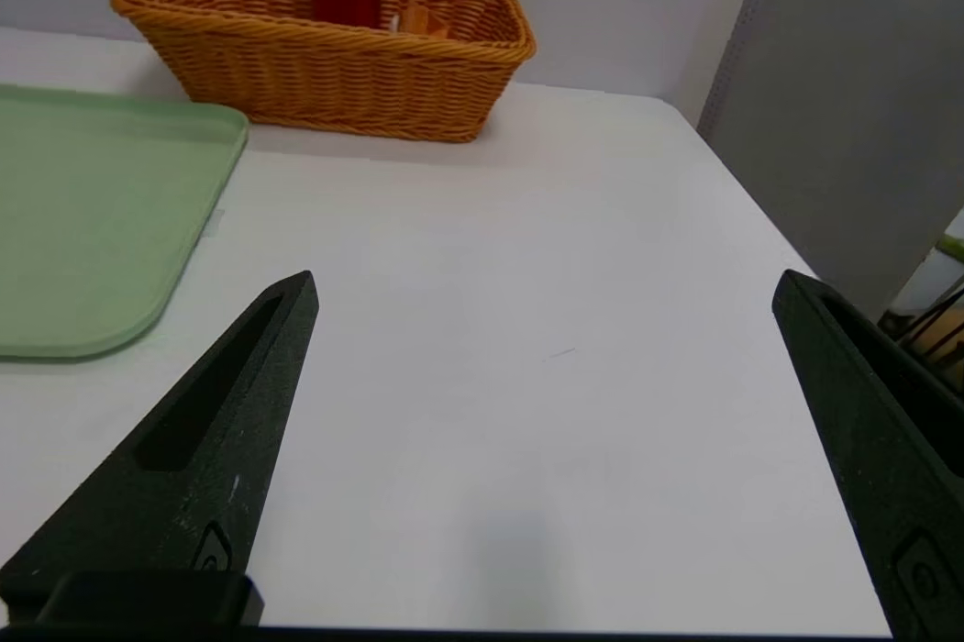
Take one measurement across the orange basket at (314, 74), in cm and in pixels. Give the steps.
Actual size ≈ 25.4 cm
Opposite edges: (164, 61), (522, 61)
Size in the image = 522 - 164 = 358 px
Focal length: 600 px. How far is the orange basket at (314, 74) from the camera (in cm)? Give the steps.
Depth = focal length * actual size / size in the image = 600 * 25.4 / 358 = 42.6 cm
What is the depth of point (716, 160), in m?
0.54
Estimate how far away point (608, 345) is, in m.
0.32
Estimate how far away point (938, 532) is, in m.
0.07
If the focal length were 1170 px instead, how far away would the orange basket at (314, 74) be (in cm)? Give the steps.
Depth = focal length * actual size / size in the image = 1170 * 25.4 / 358 = 83.0 cm
